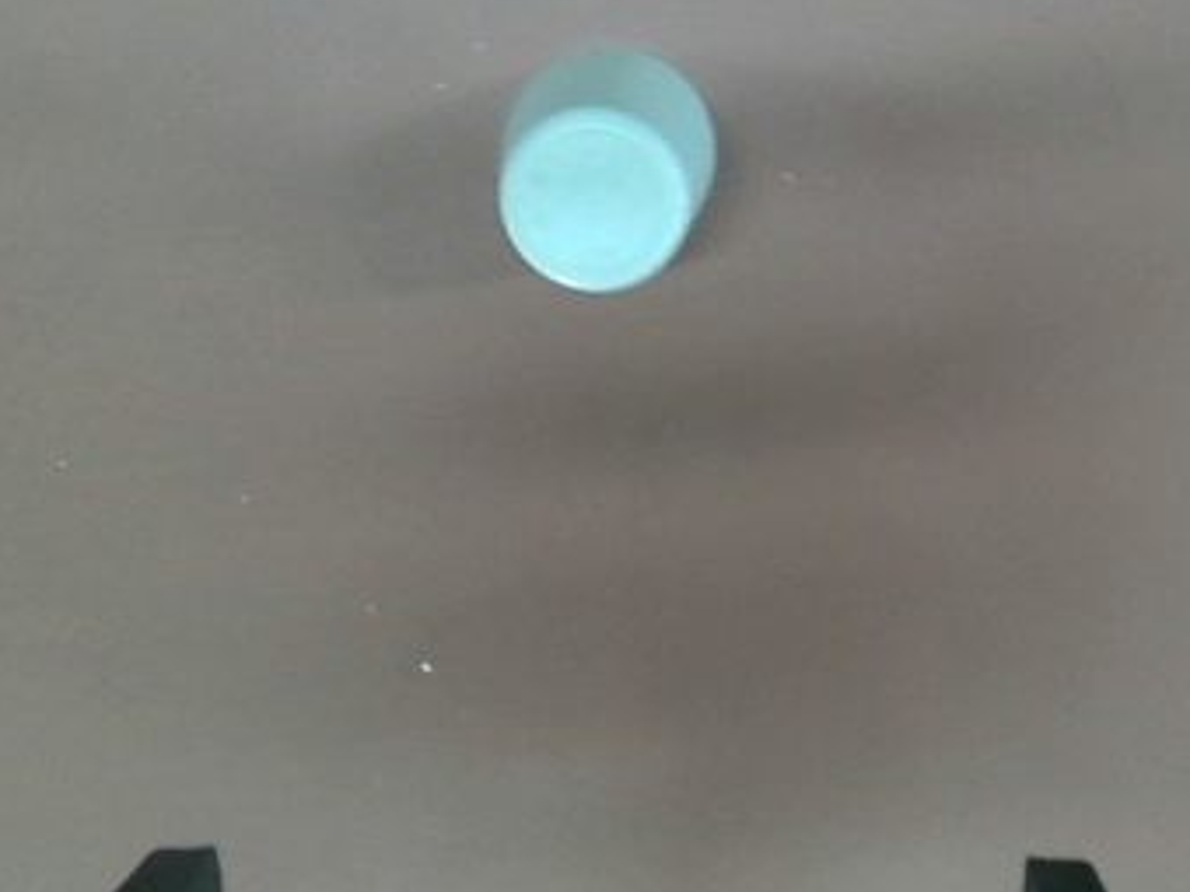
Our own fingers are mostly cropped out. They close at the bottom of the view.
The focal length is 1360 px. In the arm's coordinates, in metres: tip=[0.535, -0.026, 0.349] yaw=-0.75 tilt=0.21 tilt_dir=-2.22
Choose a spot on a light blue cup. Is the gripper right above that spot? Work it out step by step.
Light blue cup: pixel (614, 138)
Spot straight below the gripper: (665, 257)
Offset right in the image ≈ -0.013 m
Offset up in the image ≈ 0.055 m
Image right, in the arm's axes = (cos(yaw), sin(yaw)) = (cos(-0.75), sin(-0.75)) = (0.732, -0.682)
Image up, in the arm's axes = (-sin(yaw), cos(yaw)) = (0.682, 0.732)
Move = offset right × image right + offset up × image up = -0.013 × (0.732, -0.682) + 0.055 × (0.682, 0.732) = (0.028, 0.049) m
Target = tip + move = (0.535, -0.026) + (0.028, 0.049) = (0.563, 0.023) m
Length of the move = √(0.028² + 0.049²) = 0.056 m
Lined up (within 0.02 m)? 0.056 ≥ 0.02, so no
